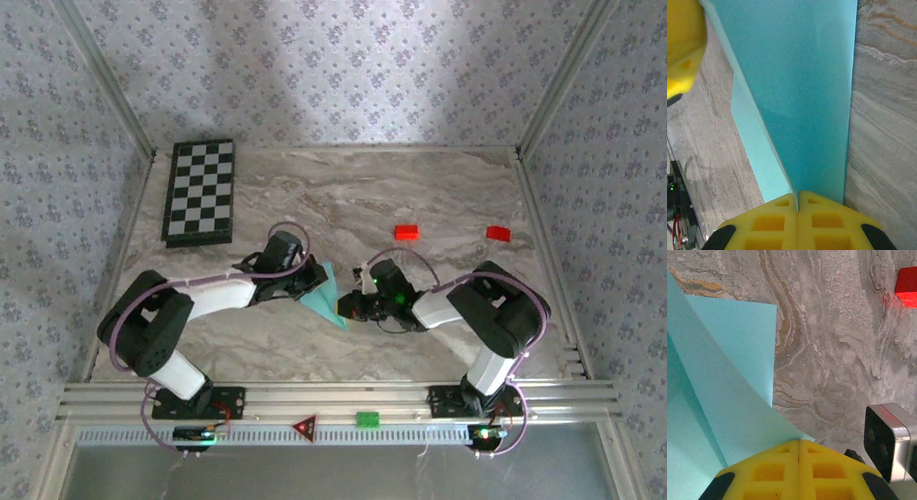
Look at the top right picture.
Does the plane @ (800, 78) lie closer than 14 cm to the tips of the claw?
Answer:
yes
